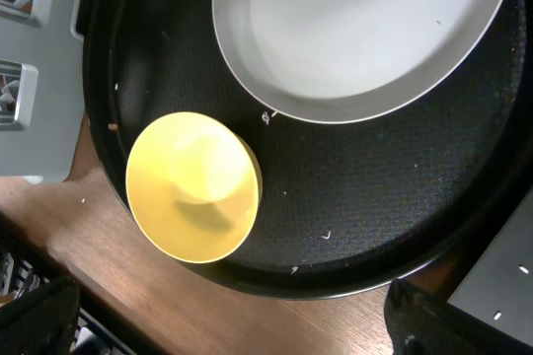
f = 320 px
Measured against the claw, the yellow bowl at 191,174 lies left.
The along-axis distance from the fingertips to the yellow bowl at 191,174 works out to 20 cm.
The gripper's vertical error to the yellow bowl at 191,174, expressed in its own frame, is 5 cm down.
